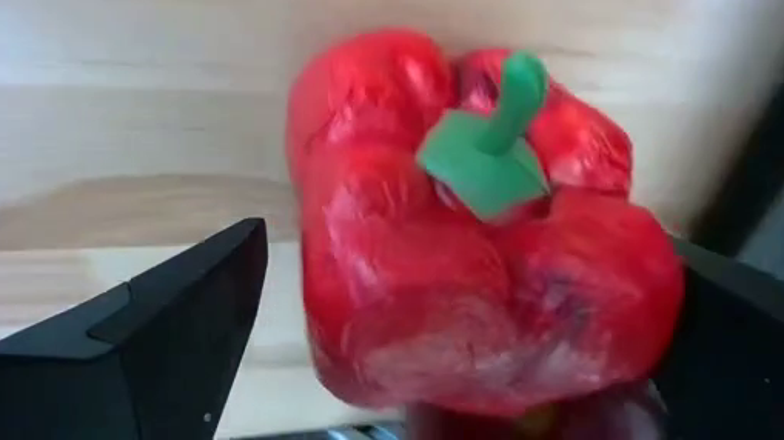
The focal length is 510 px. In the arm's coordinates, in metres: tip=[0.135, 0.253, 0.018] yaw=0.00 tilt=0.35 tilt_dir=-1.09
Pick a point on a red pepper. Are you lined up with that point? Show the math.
Red pepper: at (492, 317)
Where the gripper would land: (446, 248)
Error right in the picture: about -0.002 m
Error up in the picture: about 0.022 m, after correcting for the viewing angle (in raw pixels, the point is below the landing spot)
Picture right, in the arm's axes = (cos(yaw), sin(yaw)) = (cos(0.00), sin(0.00)) = (1.000, 0.000)
Picture up, in the arm's axes = (-sin(yaw), cos(yaw)) = (0.000, 1.000)
Move = error right * picture right + error up * picture up = -0.002 * (1.000, 0.000) + 0.022 * (0.000, 1.000) = (-0.002, 0.022) m
New position = tip + move = (0.135, 0.253) + (-0.002, 0.022) = (0.133, 0.275) m
Distance to move = sqrt((-0.002)^2 + 0.022^2) = 0.022 m
Lined up (within 0.02 m)? 0.022 >= 0.02, so no
